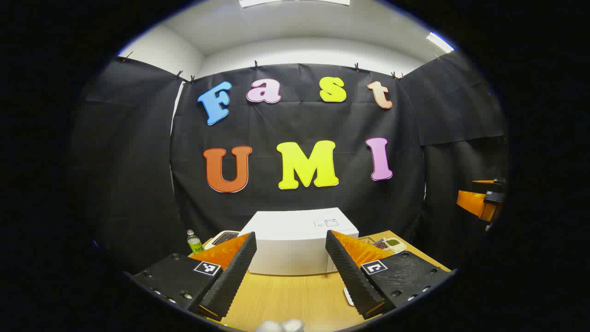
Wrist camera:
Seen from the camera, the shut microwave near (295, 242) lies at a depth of 39.7 cm.
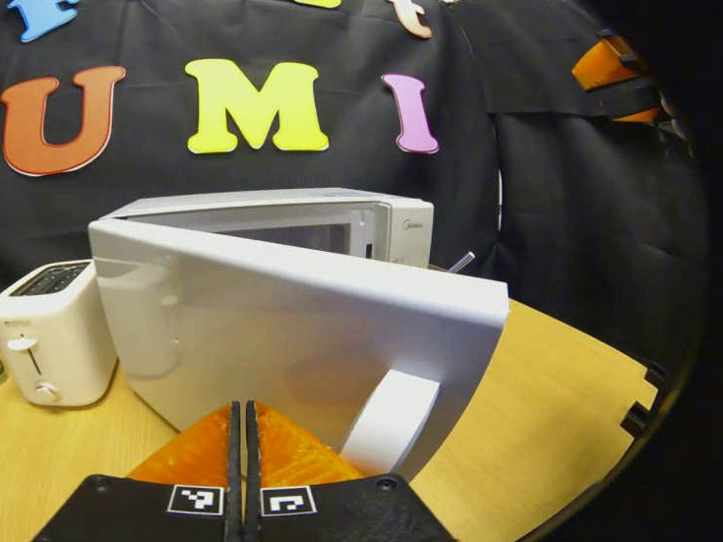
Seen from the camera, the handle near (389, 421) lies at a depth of 10.4 cm.
